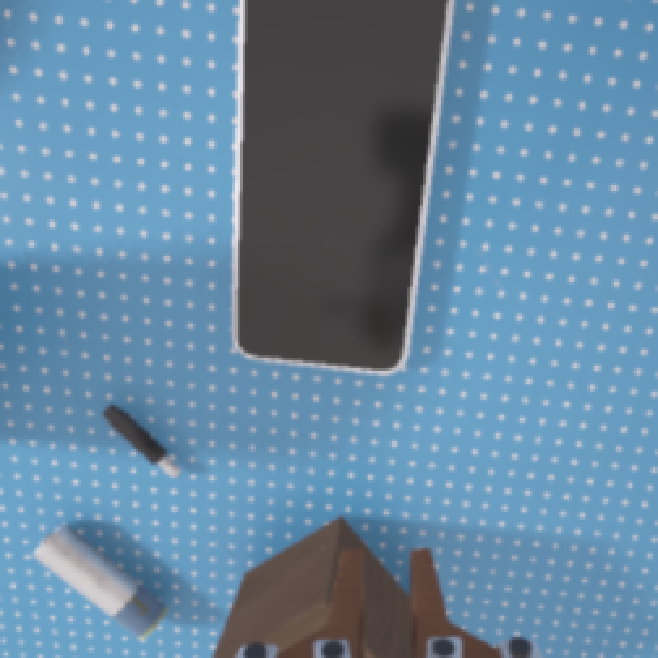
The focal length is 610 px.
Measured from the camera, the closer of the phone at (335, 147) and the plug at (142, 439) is the phone.
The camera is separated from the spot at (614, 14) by 21.2 cm.
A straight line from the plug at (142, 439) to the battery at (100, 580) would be 7.5 cm long.
